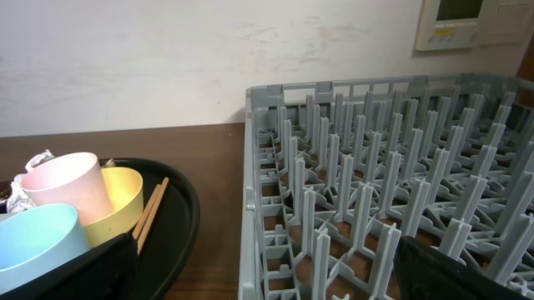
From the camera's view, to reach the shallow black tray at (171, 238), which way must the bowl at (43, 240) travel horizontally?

Right.

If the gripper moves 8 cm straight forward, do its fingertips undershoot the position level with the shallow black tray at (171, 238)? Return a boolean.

True

